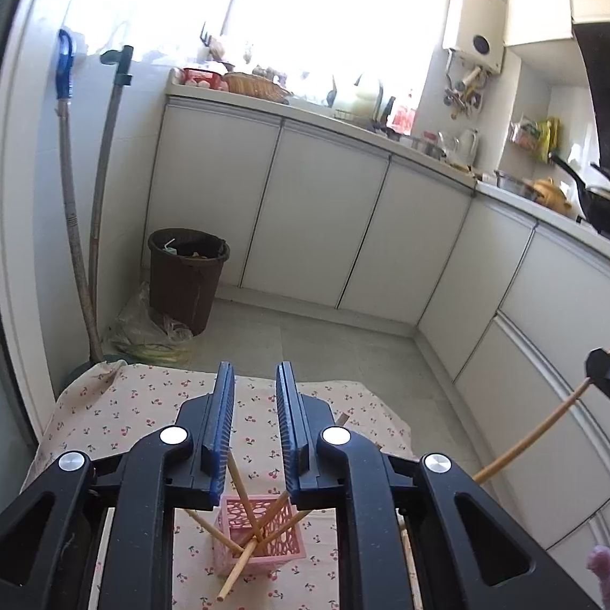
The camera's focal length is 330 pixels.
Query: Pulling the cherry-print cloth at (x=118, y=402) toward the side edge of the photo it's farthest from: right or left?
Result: Right.
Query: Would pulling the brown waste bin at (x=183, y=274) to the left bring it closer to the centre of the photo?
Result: No.
